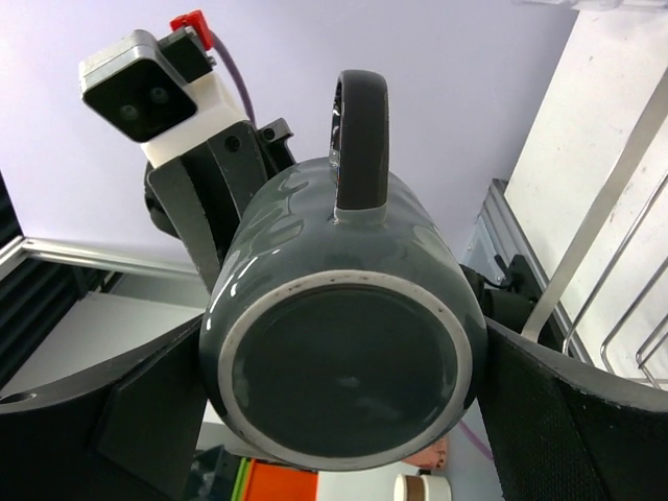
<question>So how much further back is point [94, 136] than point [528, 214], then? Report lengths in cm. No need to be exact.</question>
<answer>13 cm.</answer>
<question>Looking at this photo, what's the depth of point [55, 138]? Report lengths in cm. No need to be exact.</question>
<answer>73 cm.</answer>
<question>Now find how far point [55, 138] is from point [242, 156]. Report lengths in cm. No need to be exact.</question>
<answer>73 cm.</answer>
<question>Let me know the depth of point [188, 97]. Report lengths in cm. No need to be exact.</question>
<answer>21 cm.</answer>
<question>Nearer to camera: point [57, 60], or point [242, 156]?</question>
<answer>Point [242, 156].</answer>
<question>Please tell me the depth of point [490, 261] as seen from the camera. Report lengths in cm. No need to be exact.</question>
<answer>69 cm.</answer>
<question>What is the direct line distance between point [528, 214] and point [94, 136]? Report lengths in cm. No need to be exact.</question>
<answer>74 cm.</answer>
